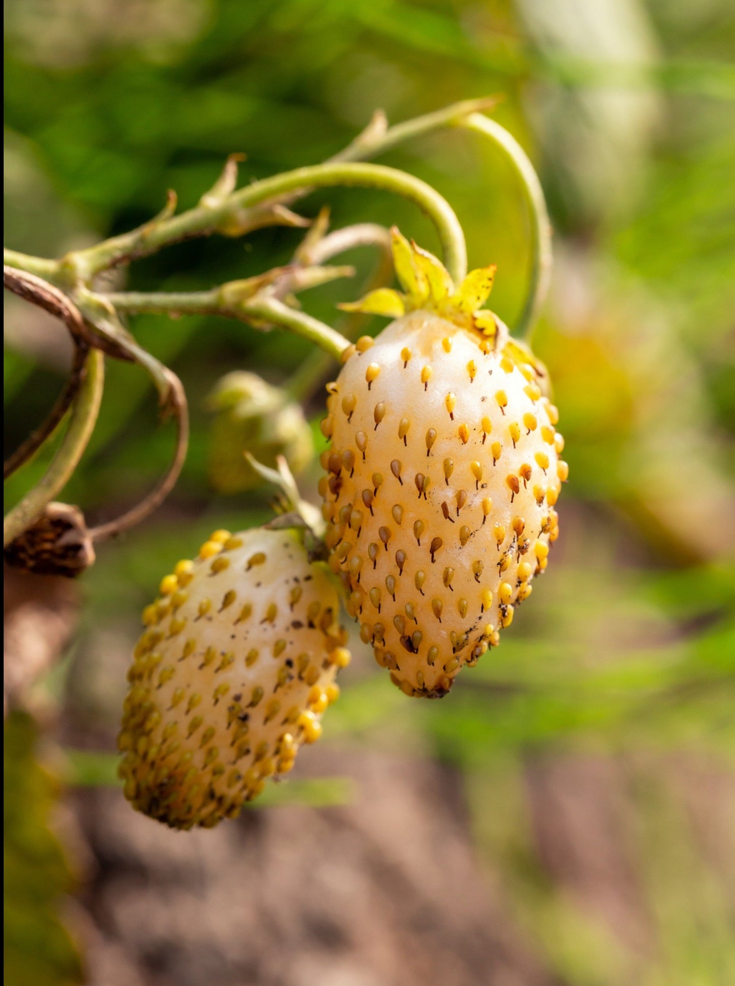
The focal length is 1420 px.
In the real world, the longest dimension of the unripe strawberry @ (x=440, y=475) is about 21 millimeters.
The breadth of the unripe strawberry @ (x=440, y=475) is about 11 millimeters.
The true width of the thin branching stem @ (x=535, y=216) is 1 millimeter.
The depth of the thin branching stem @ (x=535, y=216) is 79 millimeters.
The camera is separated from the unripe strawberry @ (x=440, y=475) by 68 millimeters.
